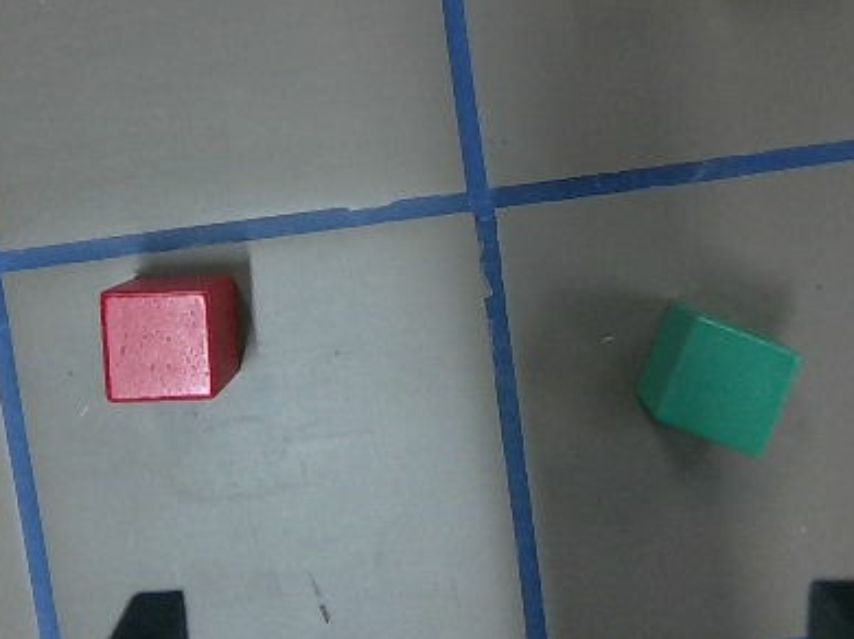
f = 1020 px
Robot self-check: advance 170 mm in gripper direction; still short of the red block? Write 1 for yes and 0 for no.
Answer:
1
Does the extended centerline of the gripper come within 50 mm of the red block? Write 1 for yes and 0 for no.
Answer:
0
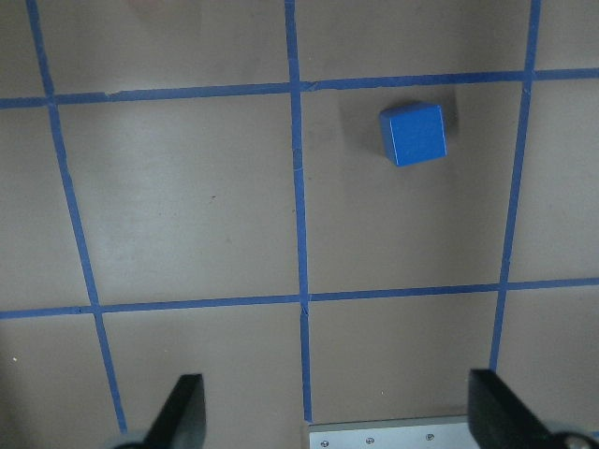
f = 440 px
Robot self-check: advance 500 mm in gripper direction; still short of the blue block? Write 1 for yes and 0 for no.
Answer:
0
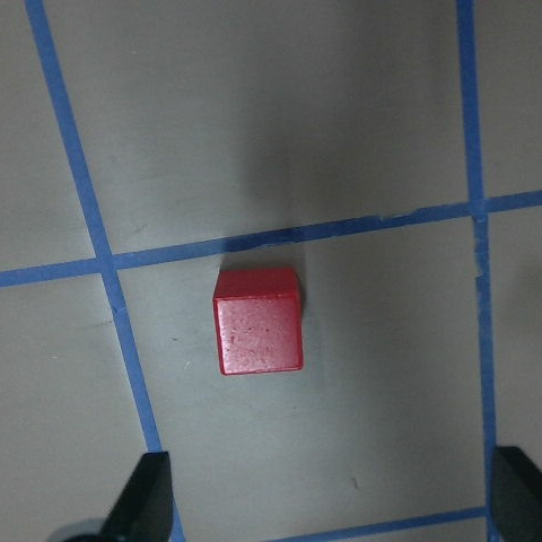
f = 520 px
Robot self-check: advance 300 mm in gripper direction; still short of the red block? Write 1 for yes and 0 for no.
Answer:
0
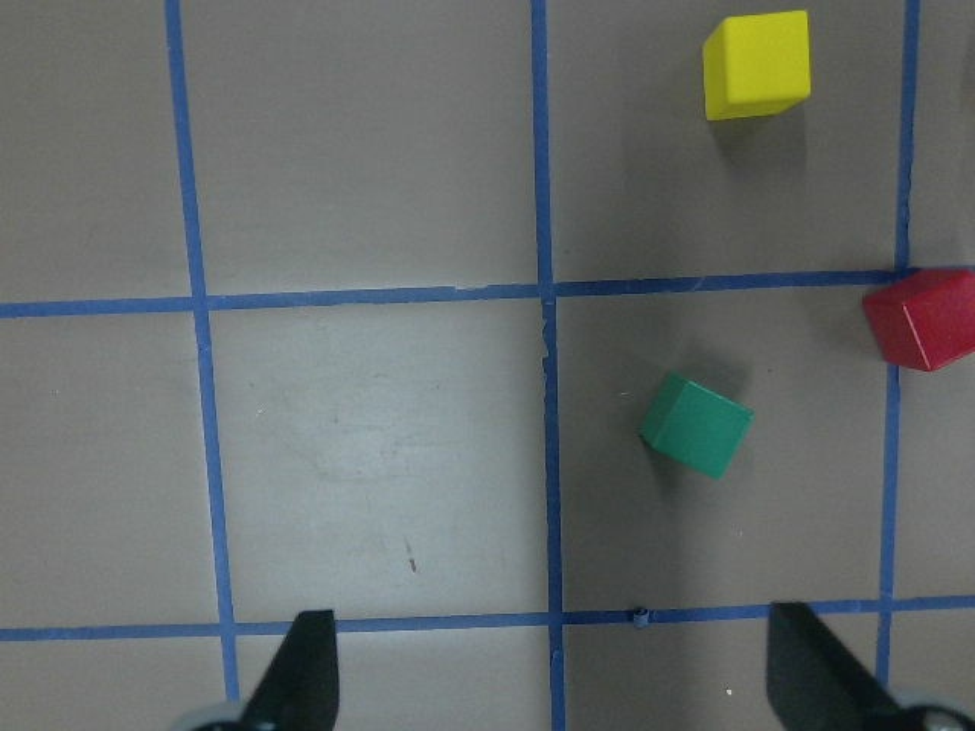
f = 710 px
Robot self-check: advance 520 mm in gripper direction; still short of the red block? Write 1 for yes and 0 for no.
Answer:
0
